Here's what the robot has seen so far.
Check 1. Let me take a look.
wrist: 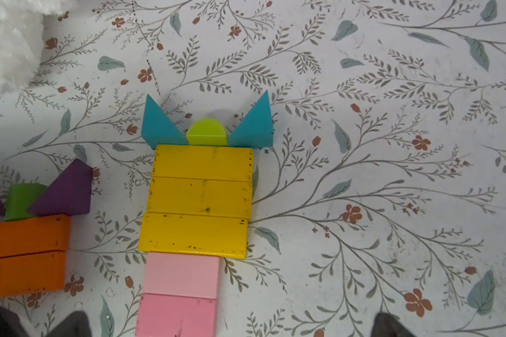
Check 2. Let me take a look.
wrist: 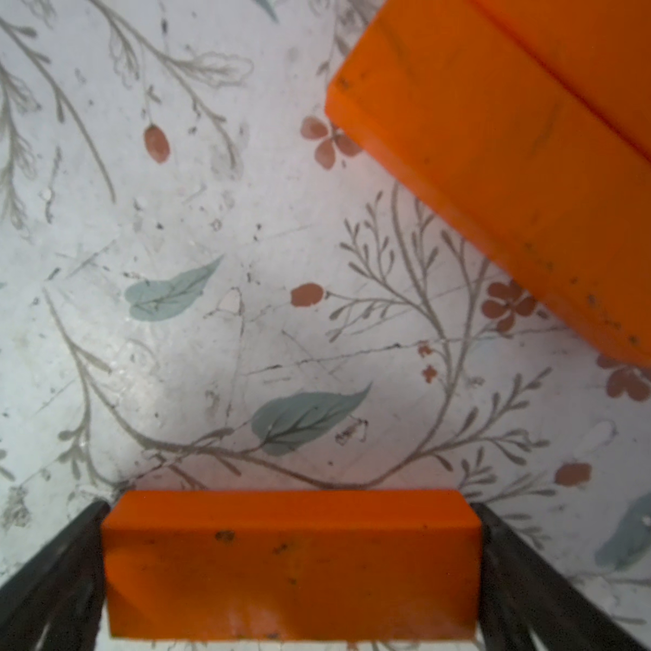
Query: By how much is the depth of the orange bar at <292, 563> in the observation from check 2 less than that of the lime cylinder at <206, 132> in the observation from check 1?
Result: 18.2 cm
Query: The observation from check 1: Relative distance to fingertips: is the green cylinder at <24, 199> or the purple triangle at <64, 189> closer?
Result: the purple triangle
